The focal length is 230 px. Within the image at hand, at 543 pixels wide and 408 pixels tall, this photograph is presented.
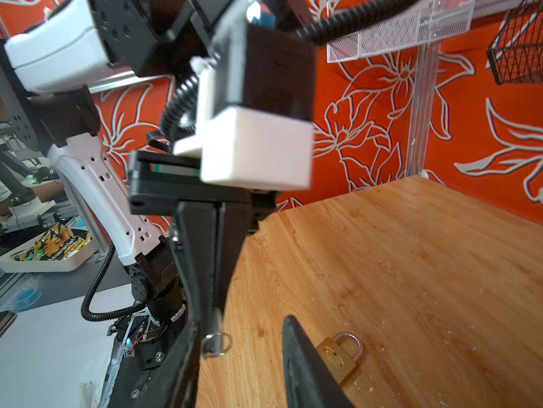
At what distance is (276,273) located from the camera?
1.641 feet

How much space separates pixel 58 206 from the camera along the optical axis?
1.005 metres

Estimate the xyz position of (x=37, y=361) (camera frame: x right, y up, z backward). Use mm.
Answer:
(-427, -270, -371)

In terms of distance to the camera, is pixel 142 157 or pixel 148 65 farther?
pixel 148 65

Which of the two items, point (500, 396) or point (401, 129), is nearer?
point (500, 396)

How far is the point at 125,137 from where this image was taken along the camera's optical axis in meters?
0.572

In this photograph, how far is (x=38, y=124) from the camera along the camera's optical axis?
0.257 metres

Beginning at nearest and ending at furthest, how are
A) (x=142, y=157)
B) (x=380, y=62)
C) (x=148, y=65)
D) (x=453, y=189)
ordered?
(x=142, y=157) → (x=148, y=65) → (x=380, y=62) → (x=453, y=189)

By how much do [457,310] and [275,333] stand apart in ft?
0.919

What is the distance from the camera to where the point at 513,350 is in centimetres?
34.5

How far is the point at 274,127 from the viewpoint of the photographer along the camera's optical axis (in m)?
0.070

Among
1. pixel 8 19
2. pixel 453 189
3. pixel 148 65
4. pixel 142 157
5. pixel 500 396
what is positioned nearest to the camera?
pixel 142 157

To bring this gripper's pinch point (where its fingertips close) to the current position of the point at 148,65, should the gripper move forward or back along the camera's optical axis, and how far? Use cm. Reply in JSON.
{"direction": "forward", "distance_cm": 7.3}

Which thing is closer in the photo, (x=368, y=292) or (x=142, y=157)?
(x=142, y=157)

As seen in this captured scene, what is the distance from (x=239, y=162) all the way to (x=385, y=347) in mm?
393

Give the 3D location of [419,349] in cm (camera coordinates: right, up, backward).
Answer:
(20.1, -18.7, -35.1)

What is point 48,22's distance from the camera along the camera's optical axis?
19.8 centimetres

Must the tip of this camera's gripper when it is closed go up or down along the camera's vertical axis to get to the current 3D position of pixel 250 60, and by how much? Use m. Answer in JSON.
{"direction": "up", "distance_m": 0.087}

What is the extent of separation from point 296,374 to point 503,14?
767 mm

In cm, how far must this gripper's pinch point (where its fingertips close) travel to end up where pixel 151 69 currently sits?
18.8

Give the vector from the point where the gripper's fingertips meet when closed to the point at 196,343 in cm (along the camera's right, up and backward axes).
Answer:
(-1.4, 0.0, 1.3)

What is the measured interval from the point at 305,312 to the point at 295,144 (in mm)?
395

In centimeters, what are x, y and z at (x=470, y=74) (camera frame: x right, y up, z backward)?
(47.7, 29.5, -61.4)

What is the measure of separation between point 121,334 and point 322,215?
21.06 inches

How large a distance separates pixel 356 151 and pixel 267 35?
75.2 cm

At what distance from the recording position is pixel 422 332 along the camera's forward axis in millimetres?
370

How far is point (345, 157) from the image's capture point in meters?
0.762
